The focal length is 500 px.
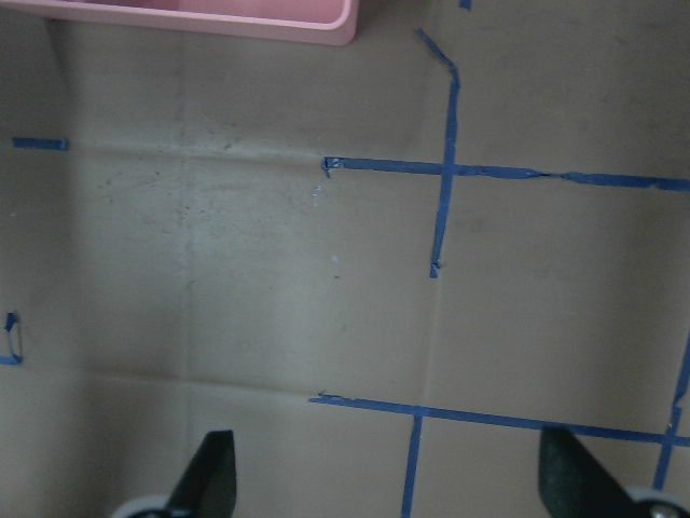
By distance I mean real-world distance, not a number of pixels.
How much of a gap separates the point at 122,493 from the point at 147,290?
0.814 feet

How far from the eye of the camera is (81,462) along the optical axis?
570 mm

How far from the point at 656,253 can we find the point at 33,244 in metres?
0.60

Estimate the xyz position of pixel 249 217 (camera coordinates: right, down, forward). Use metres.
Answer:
(-0.094, -0.040, 0.484)

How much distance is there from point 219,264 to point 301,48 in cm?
21.8

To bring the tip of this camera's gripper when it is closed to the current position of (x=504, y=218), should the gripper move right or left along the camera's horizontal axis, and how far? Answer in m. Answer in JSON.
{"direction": "right", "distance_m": 0.130}

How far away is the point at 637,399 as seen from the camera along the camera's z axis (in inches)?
18.64

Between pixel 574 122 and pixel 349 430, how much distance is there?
14.24 inches

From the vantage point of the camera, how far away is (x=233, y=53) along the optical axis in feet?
1.49

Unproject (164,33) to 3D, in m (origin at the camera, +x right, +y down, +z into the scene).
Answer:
(-0.167, -0.206, 0.458)

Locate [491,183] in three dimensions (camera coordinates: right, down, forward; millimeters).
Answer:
(129, -67, 449)

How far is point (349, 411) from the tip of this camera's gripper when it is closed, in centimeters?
36.7

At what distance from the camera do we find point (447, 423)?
0.50 m

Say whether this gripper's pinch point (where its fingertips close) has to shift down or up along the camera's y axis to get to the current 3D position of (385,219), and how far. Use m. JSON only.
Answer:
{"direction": "up", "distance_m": 0.094}

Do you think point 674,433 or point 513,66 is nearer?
point 513,66

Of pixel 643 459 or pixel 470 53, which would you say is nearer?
pixel 470 53

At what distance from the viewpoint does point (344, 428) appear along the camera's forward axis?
0.52 meters

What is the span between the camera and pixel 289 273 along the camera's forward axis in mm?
491

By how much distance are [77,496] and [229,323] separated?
29.6cm

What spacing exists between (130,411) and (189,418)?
67mm

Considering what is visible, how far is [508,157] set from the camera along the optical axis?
0.44 m

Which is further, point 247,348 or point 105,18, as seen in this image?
point 247,348

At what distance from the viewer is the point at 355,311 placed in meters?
0.49

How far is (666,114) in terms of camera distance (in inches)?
16.48

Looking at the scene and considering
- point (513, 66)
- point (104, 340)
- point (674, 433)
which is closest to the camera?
point (513, 66)

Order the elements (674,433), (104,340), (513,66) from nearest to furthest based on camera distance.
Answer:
(513,66) → (674,433) → (104,340)

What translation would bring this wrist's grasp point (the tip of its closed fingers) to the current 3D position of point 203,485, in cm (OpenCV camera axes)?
(-4.5, -0.5, -4.4)
